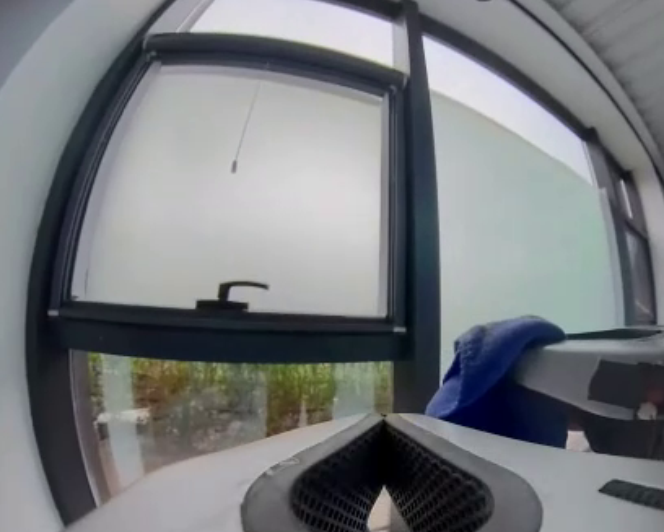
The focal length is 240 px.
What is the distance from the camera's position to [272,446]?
2.94 inches

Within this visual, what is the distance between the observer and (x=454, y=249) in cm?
64.6

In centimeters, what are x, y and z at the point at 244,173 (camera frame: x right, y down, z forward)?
(-20.9, -22.1, 57.7)

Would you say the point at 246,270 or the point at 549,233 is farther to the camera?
the point at 549,233

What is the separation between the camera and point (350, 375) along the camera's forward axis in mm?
611

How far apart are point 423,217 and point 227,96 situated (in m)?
0.622

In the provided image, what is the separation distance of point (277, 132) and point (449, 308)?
0.649m

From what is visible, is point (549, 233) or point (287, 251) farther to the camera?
point (549, 233)

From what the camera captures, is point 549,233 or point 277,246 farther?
point 549,233

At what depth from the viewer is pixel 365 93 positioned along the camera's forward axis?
69.6 cm

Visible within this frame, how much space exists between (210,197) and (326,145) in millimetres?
314

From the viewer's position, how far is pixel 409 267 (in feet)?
1.851

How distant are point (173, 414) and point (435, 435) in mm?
703

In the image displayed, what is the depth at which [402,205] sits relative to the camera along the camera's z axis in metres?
0.604

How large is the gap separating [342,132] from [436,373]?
674 millimetres

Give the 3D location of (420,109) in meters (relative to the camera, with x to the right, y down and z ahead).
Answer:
(0.254, -0.491, 0.671)

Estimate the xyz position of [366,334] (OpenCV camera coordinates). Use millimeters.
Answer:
(77, 154, 533)

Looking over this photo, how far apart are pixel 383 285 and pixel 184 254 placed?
1.488 ft

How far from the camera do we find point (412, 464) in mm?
71

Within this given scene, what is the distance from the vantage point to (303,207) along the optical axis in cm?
58.6

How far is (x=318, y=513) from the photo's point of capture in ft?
0.189
